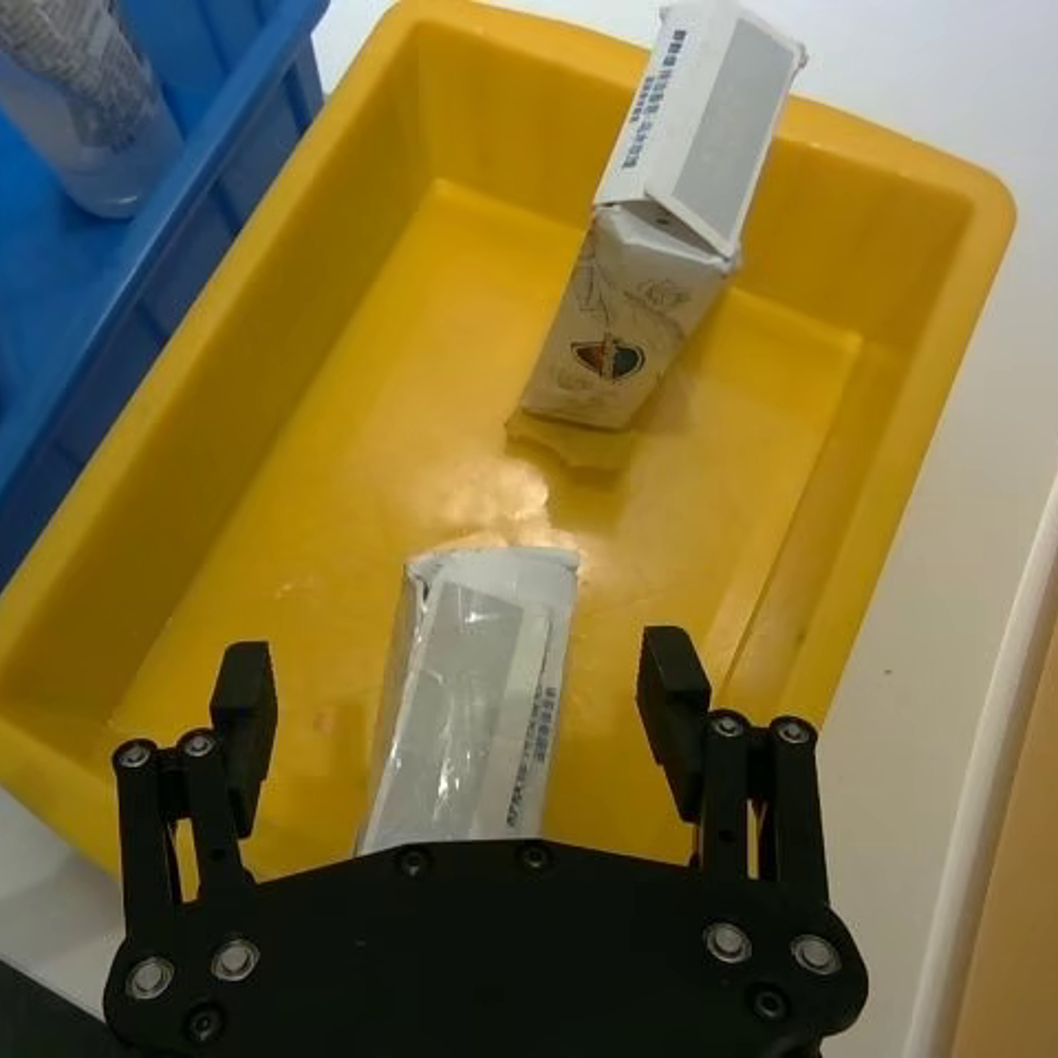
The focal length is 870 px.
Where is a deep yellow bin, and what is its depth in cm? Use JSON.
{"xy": [314, 439], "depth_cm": 28.7}
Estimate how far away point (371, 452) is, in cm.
28.4
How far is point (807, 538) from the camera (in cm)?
23.2
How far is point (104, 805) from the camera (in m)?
0.189
